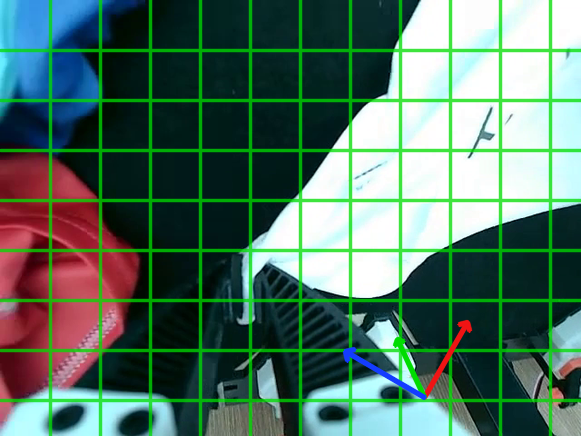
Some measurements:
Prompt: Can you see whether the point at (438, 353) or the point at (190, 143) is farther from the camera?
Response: The point at (438, 353).

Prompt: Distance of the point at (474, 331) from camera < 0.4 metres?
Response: Yes.

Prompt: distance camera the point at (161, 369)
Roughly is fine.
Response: About 0.09 metres.

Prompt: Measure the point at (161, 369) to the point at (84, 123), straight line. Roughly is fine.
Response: About 0.10 metres.

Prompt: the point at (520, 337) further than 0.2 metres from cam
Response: Yes.

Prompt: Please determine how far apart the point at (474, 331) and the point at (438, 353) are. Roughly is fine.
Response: About 0.03 metres.

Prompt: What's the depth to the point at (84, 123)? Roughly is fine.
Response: About 0.15 metres.

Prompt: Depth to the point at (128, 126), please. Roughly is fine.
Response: About 0.16 metres.

